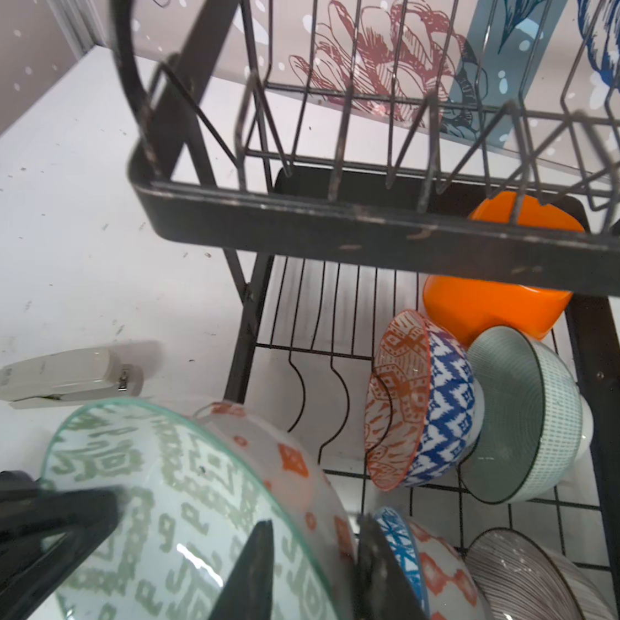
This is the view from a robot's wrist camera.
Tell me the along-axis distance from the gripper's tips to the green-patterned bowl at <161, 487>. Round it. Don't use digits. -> three centimetres
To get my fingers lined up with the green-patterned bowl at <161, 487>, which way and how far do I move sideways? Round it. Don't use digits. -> five centimetres to the left
